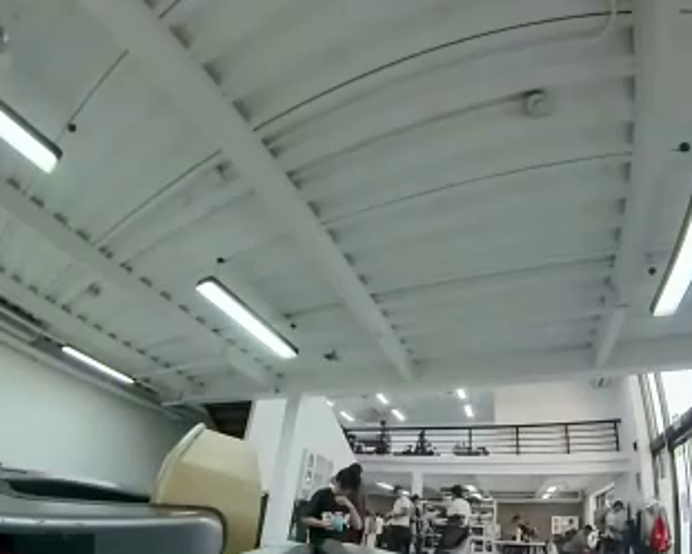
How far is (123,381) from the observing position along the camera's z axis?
4.651m

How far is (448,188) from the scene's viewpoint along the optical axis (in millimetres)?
2186

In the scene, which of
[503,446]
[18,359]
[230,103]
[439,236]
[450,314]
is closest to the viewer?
[230,103]

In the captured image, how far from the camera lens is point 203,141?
6.836 feet

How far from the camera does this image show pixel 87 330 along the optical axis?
4.061 metres

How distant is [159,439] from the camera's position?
15.401 ft

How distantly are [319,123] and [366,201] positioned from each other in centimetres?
60.6

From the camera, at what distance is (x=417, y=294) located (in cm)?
302.8

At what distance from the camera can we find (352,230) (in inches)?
100.53

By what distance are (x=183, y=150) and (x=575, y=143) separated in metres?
2.368

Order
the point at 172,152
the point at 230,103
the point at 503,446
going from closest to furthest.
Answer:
the point at 230,103
the point at 172,152
the point at 503,446

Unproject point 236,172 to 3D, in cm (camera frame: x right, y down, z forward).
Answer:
(-71.4, -72.5, 224.9)

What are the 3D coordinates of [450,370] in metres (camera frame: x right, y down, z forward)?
(1.241, 1.048, 3.766)

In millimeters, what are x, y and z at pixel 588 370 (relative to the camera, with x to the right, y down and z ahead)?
(2579, 836, 3082)

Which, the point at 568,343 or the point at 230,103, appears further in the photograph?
the point at 568,343

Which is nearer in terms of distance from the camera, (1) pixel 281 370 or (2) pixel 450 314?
(2) pixel 450 314

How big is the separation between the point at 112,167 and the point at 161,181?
0.403m

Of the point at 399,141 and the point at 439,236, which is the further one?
the point at 439,236

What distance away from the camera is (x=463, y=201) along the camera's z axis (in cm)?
223.6

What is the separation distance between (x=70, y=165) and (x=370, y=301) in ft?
8.911

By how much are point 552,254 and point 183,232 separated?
2923 mm

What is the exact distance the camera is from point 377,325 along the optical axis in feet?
10.295

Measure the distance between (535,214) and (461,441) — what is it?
15.415 ft
